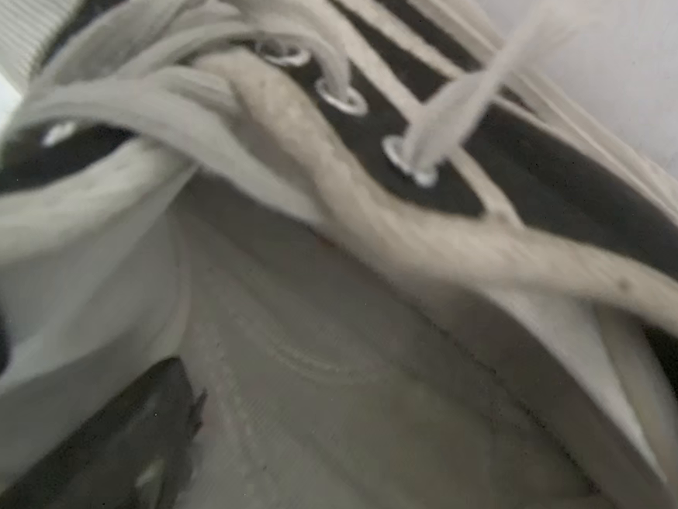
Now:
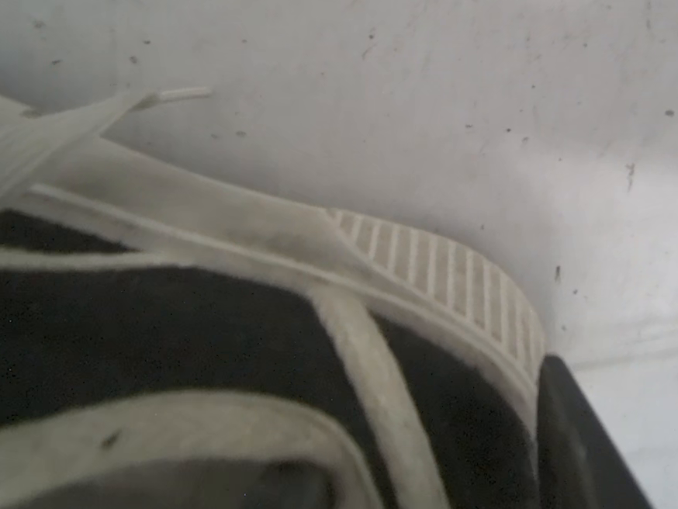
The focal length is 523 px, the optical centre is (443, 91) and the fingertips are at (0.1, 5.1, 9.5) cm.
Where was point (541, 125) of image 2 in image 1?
out of view
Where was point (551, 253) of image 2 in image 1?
out of view
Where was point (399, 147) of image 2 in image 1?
[663, 74]
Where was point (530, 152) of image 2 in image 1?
out of view
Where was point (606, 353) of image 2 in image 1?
out of view
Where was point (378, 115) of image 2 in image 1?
[652, 43]
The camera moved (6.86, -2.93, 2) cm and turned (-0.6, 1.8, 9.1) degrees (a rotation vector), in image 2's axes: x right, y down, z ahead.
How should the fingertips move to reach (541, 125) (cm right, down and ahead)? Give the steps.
Same point in image 1: out of view, so can't triangulate
Depth by eye: about 13.1 cm
Right of the camera = (x - centre x) * depth / focal length = (541 - 443) * 13.1 / 523 = 2.5 cm
Down from the camera = (y - centre y) * depth / focal length = (125 - 91) * 13.1 / 523 = 0.9 cm
Offset = (right, down, depth) - fingertips = (2.5, 0.9, 13.1) - (0.1, 5.1, 9.5) = (2.4, -4.2, 3.6) cm
Between the fingers? no
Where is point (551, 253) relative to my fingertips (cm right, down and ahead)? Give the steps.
Same point in image 1: out of view, so can't triangulate
Depth by eye: about 13.8 cm
Right of the camera: about 2.9 cm
Down from the camera: about 4.0 cm
Offset = (right, down, depth) - fingertips = (2.9, 4.0, 13.8) - (0.1, 5.1, 9.5) = (2.8, -1.1, 4.3) cm
Between the fingers? no
